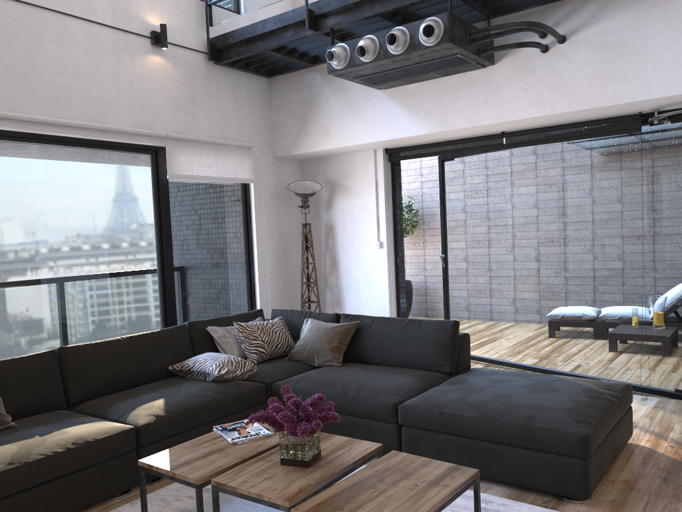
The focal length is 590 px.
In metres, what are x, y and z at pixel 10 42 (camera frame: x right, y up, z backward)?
(-2.10, 1.41, -3.75)

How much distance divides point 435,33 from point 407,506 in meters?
2.89

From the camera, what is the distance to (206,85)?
197 inches

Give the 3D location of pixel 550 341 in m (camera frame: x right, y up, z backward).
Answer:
(1.82, -0.66, -5.12)

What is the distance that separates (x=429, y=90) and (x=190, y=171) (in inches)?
80.4

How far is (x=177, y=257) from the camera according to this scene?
488 centimetres

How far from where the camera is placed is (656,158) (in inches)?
169

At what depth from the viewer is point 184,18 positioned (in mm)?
4839

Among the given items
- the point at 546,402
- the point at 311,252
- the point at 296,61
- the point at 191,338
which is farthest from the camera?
the point at 311,252

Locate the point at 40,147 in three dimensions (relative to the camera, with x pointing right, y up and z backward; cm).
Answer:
(-202, 79, -398)

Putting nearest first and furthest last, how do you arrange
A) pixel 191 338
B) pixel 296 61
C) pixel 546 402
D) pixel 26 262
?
pixel 546 402 < pixel 26 262 < pixel 191 338 < pixel 296 61

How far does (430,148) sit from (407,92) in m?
0.62

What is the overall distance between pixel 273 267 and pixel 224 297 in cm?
61

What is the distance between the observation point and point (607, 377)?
15.5 ft

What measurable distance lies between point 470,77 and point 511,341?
2418 millimetres

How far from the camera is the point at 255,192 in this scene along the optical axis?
548cm

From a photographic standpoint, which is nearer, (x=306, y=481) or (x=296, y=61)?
(x=306, y=481)

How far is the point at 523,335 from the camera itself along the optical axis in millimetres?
5343

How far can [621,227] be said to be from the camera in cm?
454

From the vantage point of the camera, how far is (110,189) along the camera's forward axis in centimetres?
439

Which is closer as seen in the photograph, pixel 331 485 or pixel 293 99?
pixel 331 485

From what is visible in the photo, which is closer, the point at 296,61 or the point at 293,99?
the point at 296,61

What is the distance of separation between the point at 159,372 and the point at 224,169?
198cm
